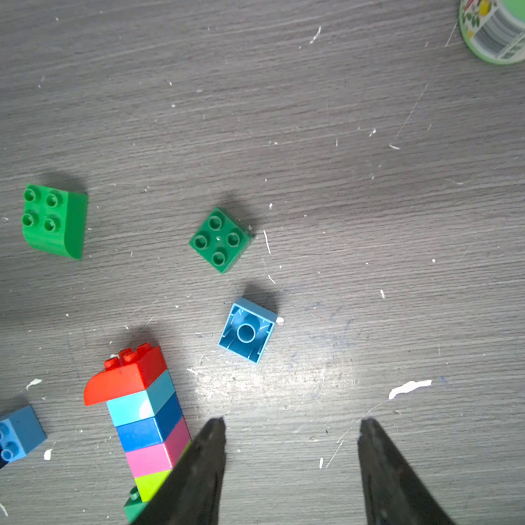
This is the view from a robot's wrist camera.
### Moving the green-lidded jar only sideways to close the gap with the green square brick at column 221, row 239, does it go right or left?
Left

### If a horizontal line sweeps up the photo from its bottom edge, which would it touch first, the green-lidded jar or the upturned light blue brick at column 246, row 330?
The upturned light blue brick

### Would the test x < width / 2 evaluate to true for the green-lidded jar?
No

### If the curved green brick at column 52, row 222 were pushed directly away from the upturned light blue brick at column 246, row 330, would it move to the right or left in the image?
Left

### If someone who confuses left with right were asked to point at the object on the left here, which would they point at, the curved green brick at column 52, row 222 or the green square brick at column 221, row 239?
The green square brick

